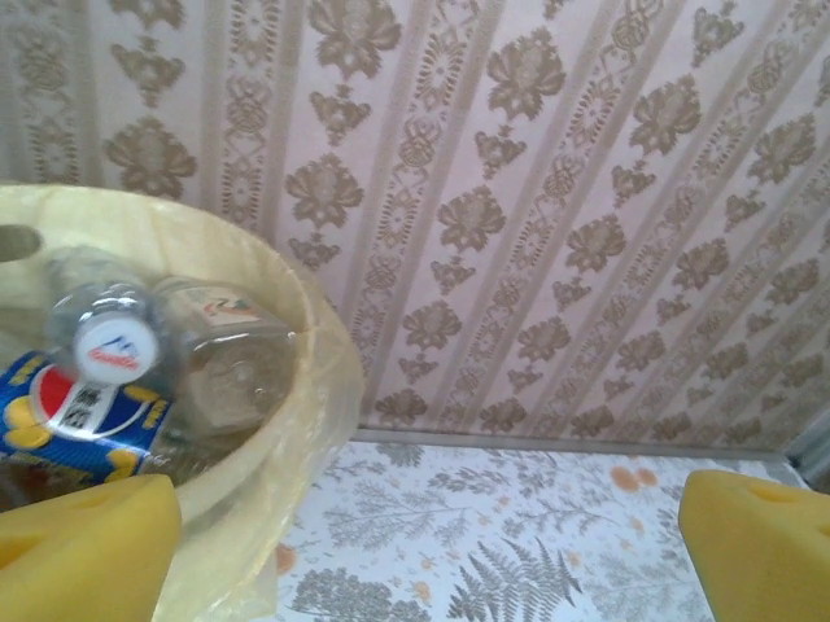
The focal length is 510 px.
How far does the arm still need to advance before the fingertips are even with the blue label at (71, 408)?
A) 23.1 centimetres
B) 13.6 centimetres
B)
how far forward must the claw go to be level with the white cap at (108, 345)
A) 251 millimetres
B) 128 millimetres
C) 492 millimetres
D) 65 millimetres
B)
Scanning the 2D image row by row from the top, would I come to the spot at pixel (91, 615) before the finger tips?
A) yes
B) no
B)
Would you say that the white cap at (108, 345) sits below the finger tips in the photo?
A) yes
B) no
B)
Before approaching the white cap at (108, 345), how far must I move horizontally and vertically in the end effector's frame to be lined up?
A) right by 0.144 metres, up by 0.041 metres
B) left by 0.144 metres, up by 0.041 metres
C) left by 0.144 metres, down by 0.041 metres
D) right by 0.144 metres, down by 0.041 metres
C)
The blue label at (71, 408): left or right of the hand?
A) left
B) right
A)
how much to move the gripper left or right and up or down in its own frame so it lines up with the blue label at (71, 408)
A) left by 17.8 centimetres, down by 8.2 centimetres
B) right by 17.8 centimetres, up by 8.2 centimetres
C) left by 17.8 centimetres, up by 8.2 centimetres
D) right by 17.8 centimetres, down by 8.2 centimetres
A)
